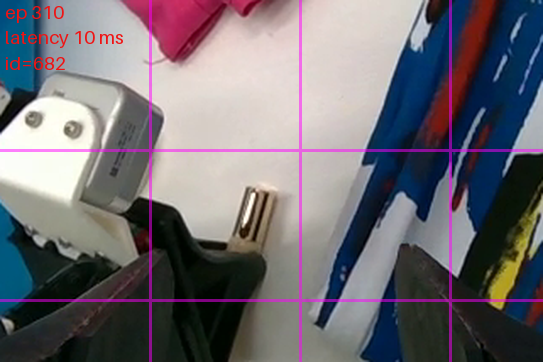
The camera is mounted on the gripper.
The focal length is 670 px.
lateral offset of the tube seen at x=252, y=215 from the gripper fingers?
left by 2.4 centimeters

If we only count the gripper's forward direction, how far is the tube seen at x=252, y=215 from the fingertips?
14.6 centimeters

